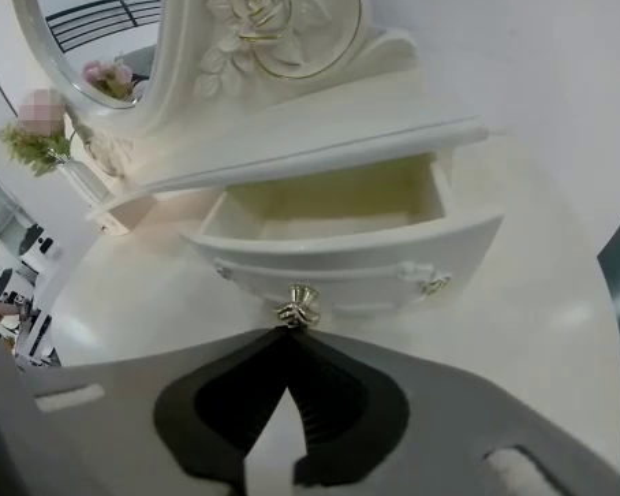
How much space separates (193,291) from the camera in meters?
0.201

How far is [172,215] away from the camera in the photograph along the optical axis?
329 mm

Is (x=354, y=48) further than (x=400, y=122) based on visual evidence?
Yes

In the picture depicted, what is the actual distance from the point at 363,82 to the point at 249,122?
0.129 meters

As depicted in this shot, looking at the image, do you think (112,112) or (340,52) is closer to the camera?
(340,52)

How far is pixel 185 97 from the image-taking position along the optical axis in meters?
0.197

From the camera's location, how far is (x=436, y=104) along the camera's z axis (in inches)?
3.48

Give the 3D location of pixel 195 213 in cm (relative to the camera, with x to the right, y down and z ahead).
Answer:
(-18.3, -5.3, 29.8)

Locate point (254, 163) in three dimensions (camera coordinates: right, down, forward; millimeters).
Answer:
(-33, -50, 113)

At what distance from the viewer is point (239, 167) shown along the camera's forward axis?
11.9cm

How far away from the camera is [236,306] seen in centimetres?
17.5

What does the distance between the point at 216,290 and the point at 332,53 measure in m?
0.251

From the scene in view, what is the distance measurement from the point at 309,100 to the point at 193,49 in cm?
14.5

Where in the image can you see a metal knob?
(295, 309)

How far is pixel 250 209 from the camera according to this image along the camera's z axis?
168 millimetres

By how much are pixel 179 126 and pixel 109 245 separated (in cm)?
36.6

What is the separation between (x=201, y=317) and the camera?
0.585ft

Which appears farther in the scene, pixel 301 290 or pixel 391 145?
pixel 301 290
